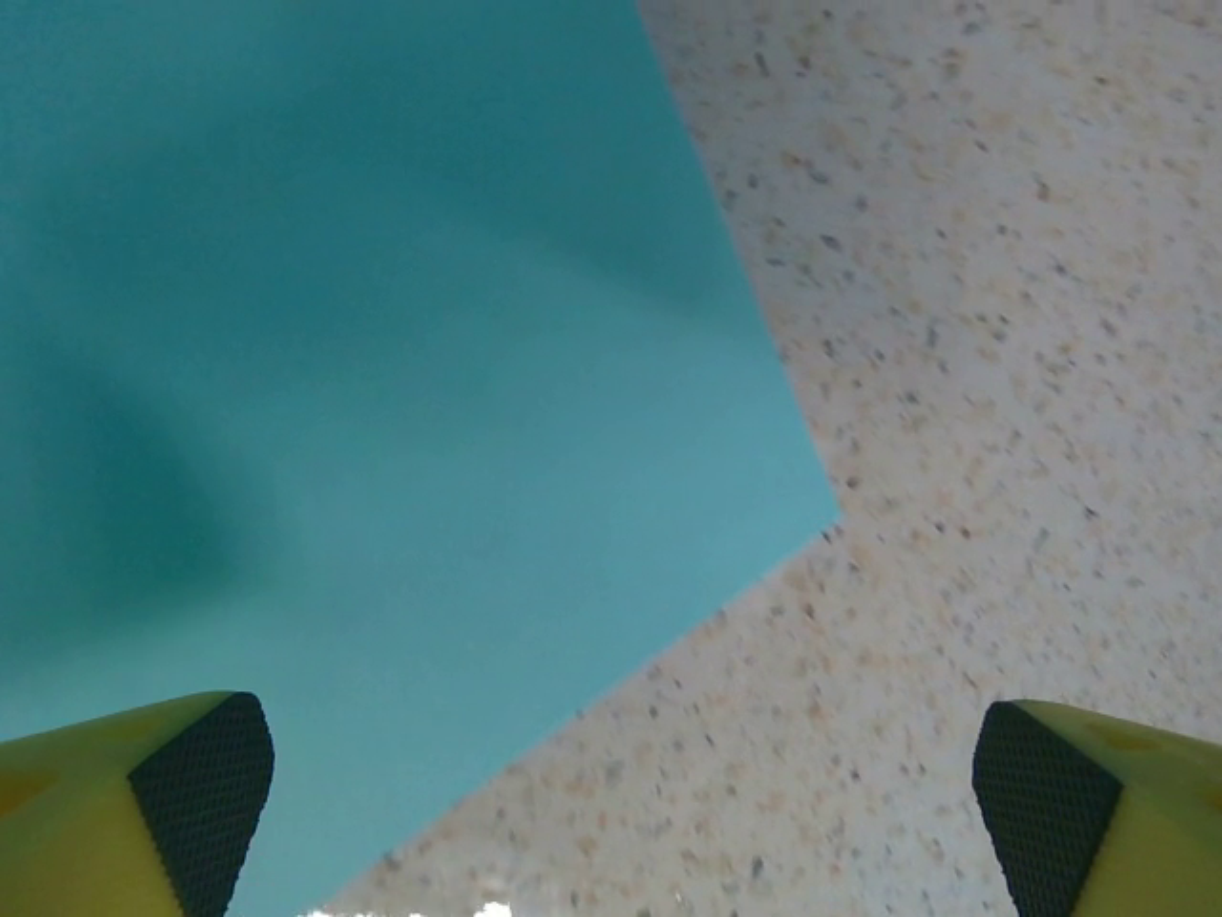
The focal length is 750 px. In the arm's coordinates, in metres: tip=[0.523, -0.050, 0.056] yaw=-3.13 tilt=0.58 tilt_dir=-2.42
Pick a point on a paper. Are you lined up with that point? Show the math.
Paper: at (327, 383)
Going straight down, the gripper lands at: (521, 633)
Gap right in the image ≈ -0.030 m
Gap up in the image ≈ 0.043 m
Image right, in the arm's axes = (cos(yaw), sin(yaw)) = (cos(-3.13), sin(-3.13)) = (-1.000, -0.012)
Image up, in the arm's axes = (-sin(yaw), cos(yaw)) = (0.012, -1.000)
Move = gap right × image right + gap up × image up = -0.030 × (-1.000, -0.012) + 0.043 × (0.012, -1.000) = (0.031, -0.043) m
Target = tip + move = (0.523, -0.050) + (0.031, -0.043) = (0.554, -0.093) m
Distance to move = √(0.031² + (-0.043)²) = 0.053 m
Lined up (within 0.02 m)? 0.053 ≥ 0.02, so no
